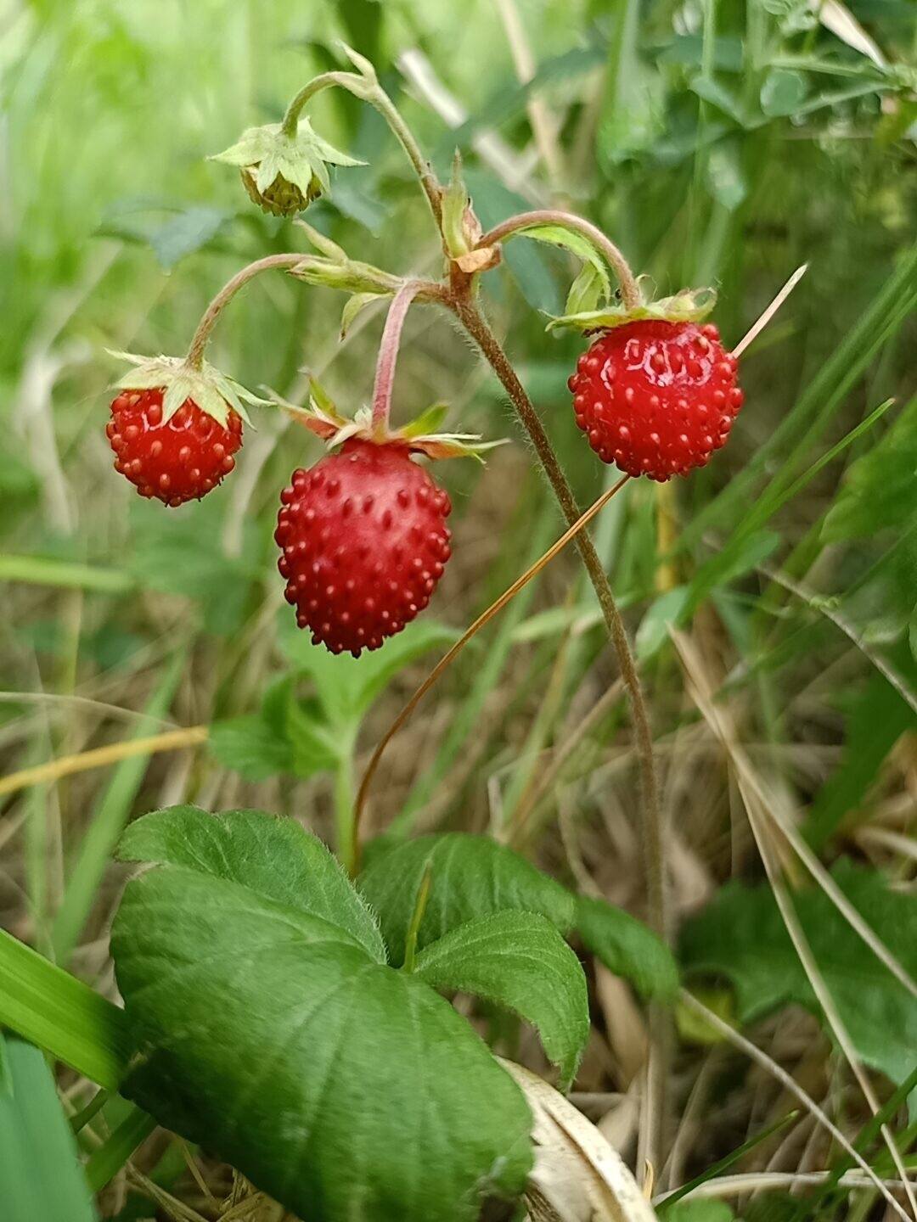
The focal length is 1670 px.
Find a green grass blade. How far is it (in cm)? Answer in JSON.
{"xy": [110, 821], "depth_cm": 15.7}
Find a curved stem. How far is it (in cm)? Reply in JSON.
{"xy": [635, 697], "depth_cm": 13.0}
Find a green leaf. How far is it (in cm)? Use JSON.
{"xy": [255, 863], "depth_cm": 11.7}
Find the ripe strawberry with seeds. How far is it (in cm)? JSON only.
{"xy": [362, 543], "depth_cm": 11.0}
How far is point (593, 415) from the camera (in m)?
0.114
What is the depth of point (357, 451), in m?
0.114
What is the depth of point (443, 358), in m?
0.213
